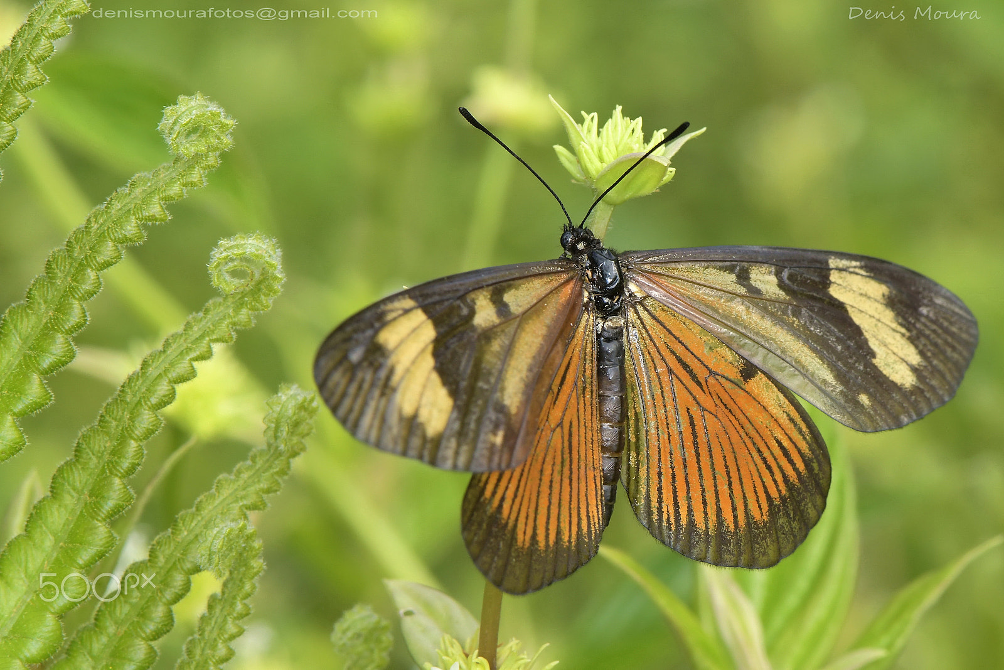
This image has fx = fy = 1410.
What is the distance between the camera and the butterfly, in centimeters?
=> Approximately 13.8cm.
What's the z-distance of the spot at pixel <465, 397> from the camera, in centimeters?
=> Approximately 11.7cm.
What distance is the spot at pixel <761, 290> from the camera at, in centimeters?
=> Approximately 13.8cm.
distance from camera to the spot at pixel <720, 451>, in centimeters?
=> Approximately 13.5cm.
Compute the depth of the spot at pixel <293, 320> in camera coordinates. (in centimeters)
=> Approximately 19.2cm.
